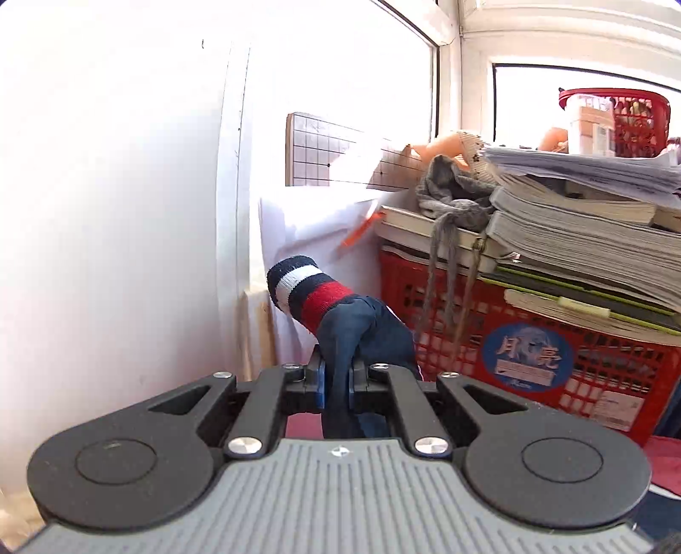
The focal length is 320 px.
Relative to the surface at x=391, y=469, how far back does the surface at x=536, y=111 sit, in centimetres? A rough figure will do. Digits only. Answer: 39
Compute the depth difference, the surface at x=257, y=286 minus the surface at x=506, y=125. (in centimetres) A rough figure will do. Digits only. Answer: -23
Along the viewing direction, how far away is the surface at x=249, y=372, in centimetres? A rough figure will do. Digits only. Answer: 27
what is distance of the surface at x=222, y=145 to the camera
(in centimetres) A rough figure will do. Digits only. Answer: 20
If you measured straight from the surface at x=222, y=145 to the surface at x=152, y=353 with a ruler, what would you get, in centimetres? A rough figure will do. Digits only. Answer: 15
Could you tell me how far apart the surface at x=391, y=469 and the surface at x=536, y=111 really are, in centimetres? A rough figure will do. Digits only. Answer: 62
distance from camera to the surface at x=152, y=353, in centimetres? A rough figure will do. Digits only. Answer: 19
